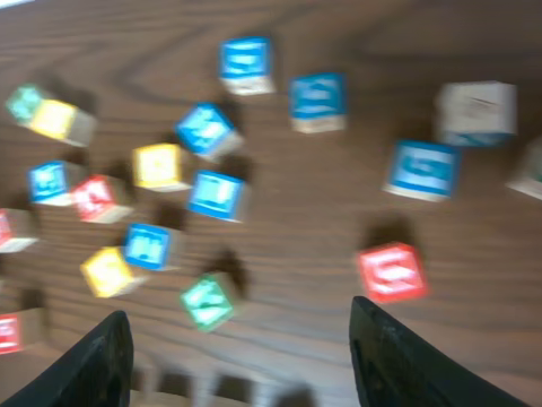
Planning a pinch grasp: is the blue block located at column 217, row 193 narrower than the 3 in finger gap? Answer: yep
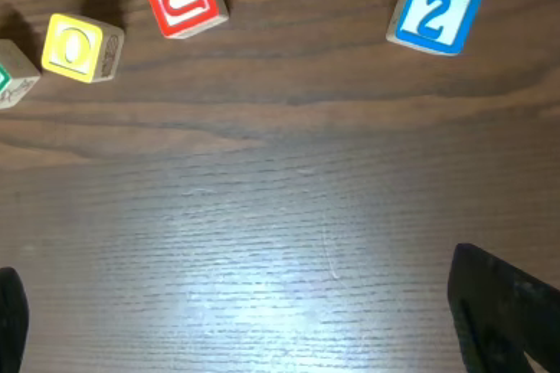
Planning a pinch grasp: is the yellow cube located at column 81, row 55 narrower than the 3 in finger gap? Answer: yep
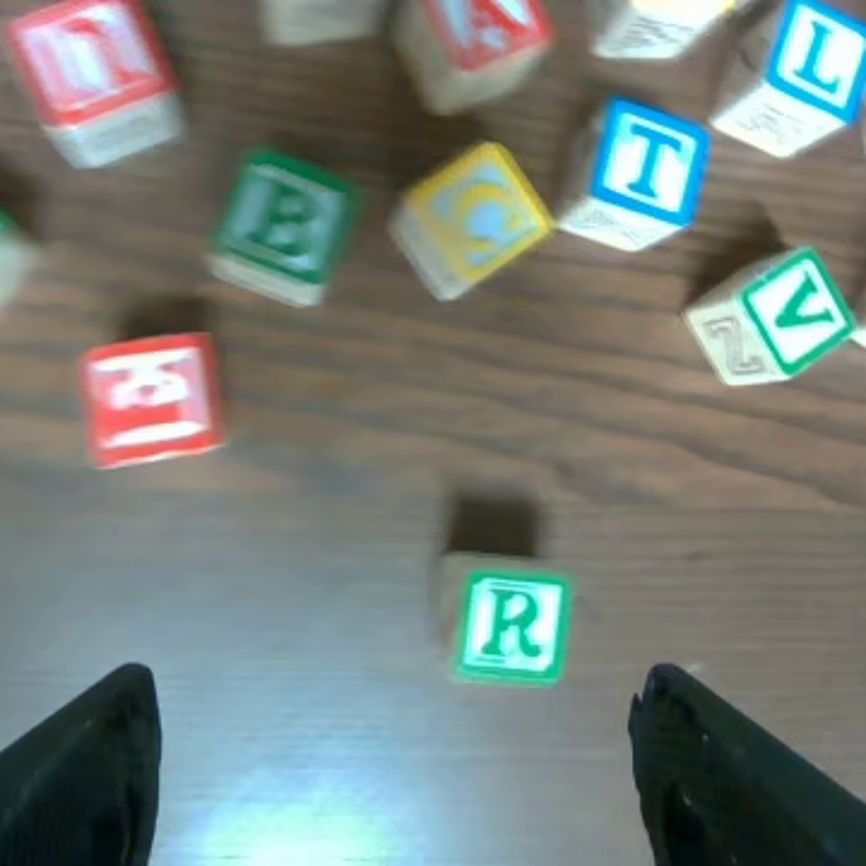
Planning a pinch grasp: is the green cube located at column 285, row 229 narrower than the 2.1 in finger gap? Answer: yep
